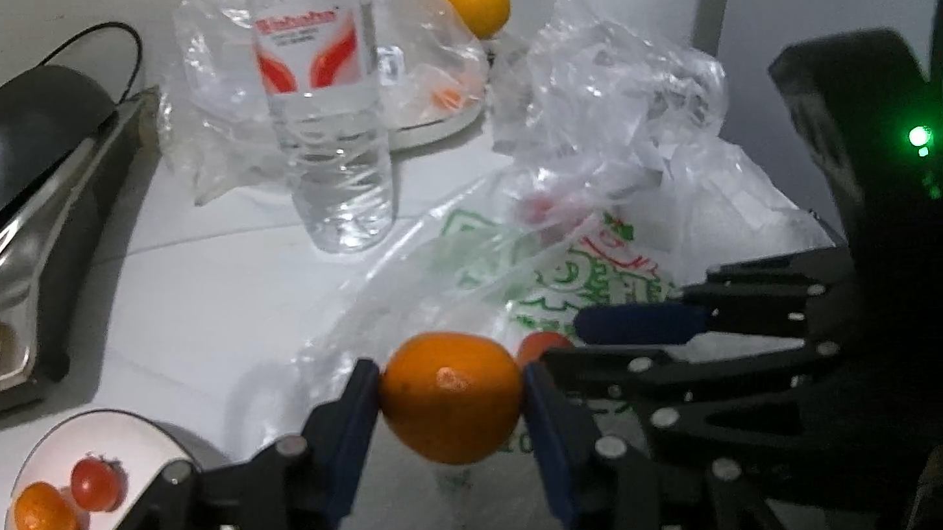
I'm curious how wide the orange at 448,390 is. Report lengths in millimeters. 41 millimeters
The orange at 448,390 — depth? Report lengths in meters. 0.102 meters
